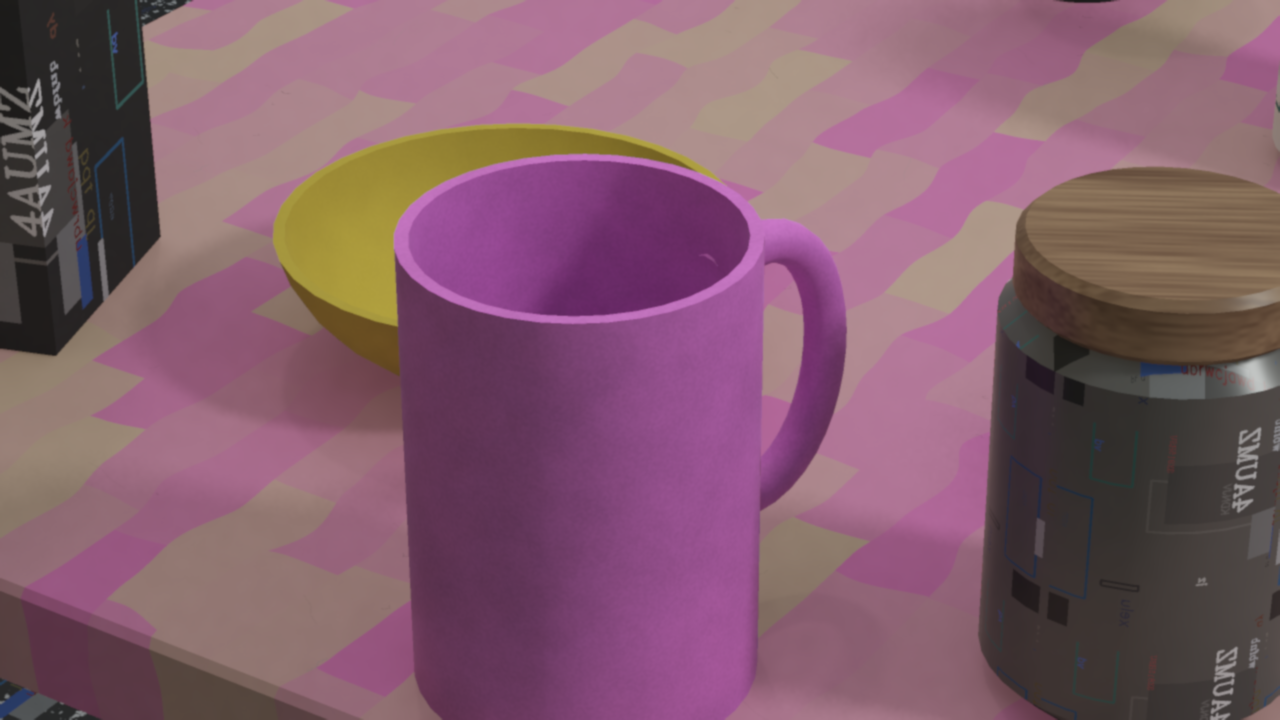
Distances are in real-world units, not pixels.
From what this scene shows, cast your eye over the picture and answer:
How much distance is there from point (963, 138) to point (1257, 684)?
304 millimetres

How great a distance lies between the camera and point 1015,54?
39.33 inches

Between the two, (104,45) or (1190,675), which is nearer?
(1190,675)

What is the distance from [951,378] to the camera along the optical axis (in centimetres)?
81.9

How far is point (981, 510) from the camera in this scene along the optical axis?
763 mm

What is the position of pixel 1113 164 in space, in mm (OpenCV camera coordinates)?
(139, -58, 929)

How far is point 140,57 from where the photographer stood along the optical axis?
2.818 feet

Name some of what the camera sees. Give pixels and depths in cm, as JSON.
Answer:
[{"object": "mug", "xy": [596, 434], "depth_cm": 63.5}]

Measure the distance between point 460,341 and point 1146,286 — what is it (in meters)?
0.138

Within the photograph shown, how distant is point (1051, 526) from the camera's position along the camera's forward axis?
2.162 ft

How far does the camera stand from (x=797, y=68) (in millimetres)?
990

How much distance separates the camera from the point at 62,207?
0.821m

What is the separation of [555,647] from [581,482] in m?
0.041

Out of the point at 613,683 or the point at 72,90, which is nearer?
the point at 613,683

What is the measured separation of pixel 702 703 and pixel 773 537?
3.21 inches

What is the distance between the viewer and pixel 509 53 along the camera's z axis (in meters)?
1.001

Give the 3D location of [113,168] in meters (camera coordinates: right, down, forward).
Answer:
(-0.142, -0.052, 0.851)

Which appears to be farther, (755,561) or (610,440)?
(755,561)
